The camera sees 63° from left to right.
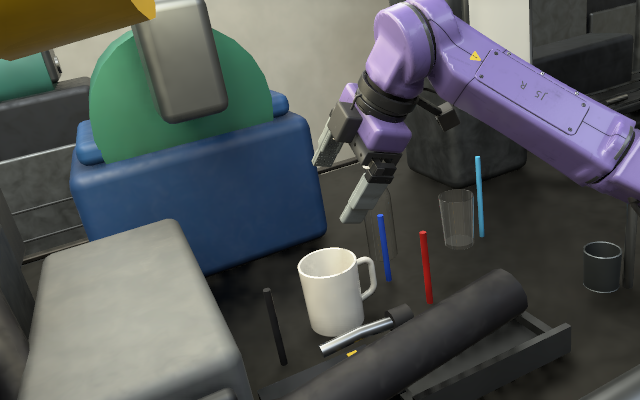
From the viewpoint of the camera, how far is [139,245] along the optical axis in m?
0.872

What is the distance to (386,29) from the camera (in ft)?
1.727

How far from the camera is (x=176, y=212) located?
1.058m

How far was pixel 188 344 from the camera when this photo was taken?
0.591 meters

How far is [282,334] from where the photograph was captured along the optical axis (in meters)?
0.913

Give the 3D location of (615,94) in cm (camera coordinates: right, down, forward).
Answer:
(94.5, -33.7, 166.7)

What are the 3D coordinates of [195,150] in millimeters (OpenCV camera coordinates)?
(-249, -99, 1043)

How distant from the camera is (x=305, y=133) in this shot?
1.122 m

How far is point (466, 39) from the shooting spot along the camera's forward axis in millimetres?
515

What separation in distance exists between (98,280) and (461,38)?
0.607 metres

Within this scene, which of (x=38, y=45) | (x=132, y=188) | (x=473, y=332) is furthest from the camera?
(x=132, y=188)

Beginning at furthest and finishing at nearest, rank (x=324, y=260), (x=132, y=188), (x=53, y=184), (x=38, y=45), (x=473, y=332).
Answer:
(x=53, y=184)
(x=132, y=188)
(x=324, y=260)
(x=473, y=332)
(x=38, y=45)

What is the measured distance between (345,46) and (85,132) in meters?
2.384

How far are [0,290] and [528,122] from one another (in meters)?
0.678

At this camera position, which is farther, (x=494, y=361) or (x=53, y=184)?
(x=53, y=184)

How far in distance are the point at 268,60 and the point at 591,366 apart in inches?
104.40

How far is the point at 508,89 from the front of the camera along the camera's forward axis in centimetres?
50.3

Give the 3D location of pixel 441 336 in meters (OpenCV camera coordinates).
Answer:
(0.154, 0.173, 0.660)

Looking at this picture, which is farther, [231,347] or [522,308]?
[522,308]

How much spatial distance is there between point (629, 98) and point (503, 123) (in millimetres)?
1345

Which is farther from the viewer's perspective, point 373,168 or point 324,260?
point 324,260

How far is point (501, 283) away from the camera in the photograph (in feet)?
2.310

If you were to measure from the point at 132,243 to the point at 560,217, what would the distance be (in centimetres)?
87.8
